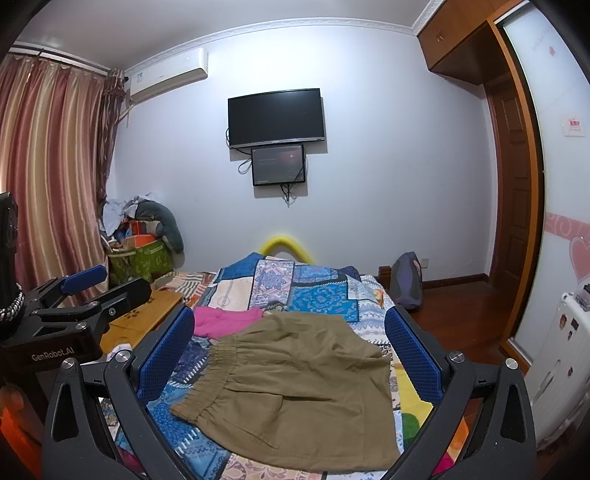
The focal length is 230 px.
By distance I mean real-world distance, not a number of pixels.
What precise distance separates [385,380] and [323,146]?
1605mm

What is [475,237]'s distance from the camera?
5.455 ft

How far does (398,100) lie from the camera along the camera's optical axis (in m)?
1.443

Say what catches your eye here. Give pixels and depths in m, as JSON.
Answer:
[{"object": "backpack", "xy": [406, 281], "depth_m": 1.551}]

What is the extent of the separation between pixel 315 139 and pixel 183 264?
1.556 meters

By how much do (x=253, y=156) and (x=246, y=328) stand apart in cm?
135.9

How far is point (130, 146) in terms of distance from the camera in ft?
5.649

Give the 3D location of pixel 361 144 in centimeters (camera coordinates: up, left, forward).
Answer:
(77.6, -56.5, 157.8)

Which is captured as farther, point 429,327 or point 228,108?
point 228,108

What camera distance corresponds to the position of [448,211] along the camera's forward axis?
1.635 meters

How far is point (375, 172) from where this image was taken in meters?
1.623

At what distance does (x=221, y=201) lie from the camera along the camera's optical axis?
5.850 feet

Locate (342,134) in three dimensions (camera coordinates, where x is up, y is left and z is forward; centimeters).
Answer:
(84.2, -41.4, 157.4)

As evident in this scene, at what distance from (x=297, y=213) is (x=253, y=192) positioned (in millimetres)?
381

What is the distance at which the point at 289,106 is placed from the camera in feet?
4.884

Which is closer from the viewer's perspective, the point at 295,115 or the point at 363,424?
the point at 363,424

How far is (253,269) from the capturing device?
1.013m

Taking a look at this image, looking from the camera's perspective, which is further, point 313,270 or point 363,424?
point 313,270
